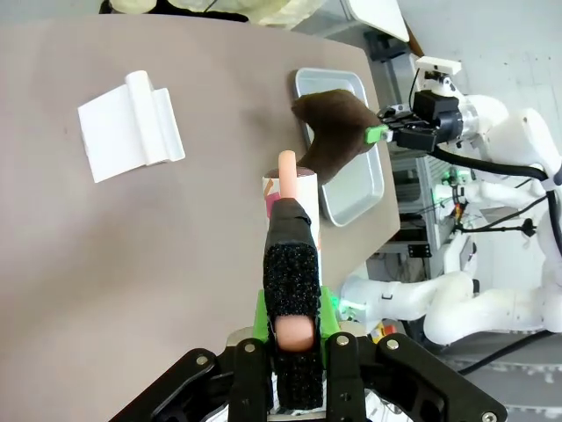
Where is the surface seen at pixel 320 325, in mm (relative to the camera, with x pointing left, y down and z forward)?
(-13, 38, 118)

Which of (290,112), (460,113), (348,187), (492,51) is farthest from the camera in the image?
(492,51)

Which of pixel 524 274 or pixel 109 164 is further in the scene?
pixel 524 274

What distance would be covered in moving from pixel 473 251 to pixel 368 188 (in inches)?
92.13

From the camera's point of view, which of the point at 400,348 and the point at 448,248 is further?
the point at 448,248

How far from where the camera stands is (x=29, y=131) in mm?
281

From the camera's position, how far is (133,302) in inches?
15.20

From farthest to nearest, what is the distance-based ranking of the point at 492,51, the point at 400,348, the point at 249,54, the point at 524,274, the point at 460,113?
the point at 524,274 > the point at 492,51 > the point at 249,54 > the point at 460,113 > the point at 400,348

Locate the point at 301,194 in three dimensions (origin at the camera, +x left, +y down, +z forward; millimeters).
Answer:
(-11, -23, 221)

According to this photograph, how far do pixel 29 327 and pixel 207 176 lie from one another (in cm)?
33.8

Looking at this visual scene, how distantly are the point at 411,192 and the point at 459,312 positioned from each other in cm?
135.5

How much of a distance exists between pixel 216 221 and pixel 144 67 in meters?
0.264

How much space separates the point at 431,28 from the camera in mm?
2789

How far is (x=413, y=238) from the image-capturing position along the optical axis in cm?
207.9

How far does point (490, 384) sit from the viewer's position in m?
2.542

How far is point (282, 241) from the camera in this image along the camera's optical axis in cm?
11.0

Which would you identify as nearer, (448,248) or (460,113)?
(460,113)

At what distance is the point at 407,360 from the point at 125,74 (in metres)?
0.466

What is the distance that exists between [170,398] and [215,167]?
1.445 feet

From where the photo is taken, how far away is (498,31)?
2.332 meters

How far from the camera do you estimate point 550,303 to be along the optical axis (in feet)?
1.838

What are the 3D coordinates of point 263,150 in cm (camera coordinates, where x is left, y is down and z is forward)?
(4.2, -14.0, 56.9)

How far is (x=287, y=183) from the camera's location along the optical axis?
0.602 feet
